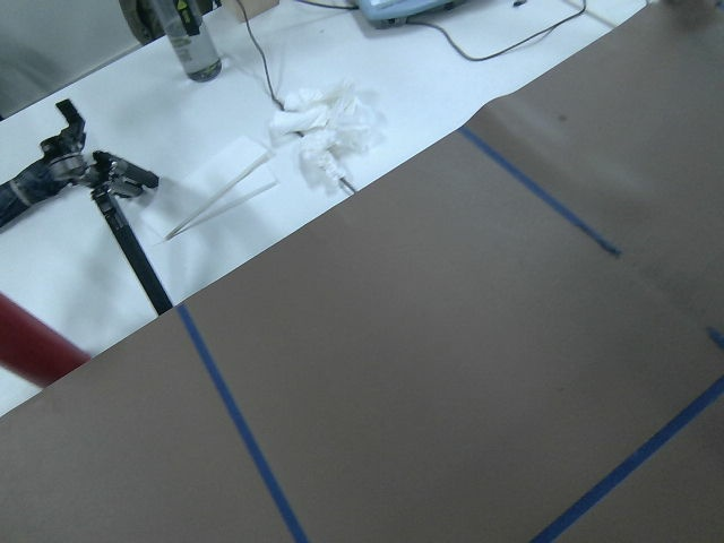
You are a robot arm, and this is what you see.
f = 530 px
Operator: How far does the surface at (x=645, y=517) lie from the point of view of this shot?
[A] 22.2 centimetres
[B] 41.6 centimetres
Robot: [B] 41.6 centimetres
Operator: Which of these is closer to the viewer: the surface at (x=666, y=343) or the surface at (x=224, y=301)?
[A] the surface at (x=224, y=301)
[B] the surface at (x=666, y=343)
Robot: [B] the surface at (x=666, y=343)
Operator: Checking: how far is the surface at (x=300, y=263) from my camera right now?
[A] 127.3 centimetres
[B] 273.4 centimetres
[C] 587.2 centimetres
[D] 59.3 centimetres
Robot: [D] 59.3 centimetres
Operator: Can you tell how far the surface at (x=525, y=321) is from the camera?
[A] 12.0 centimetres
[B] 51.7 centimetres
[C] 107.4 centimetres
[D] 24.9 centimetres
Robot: [B] 51.7 centimetres
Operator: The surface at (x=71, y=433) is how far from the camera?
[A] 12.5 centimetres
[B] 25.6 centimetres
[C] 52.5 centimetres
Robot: [C] 52.5 centimetres
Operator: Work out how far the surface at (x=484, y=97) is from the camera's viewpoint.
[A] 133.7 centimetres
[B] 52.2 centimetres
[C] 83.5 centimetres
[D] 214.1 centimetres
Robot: [C] 83.5 centimetres
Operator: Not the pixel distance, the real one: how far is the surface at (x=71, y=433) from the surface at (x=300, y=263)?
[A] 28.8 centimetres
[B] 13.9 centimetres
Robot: [A] 28.8 centimetres
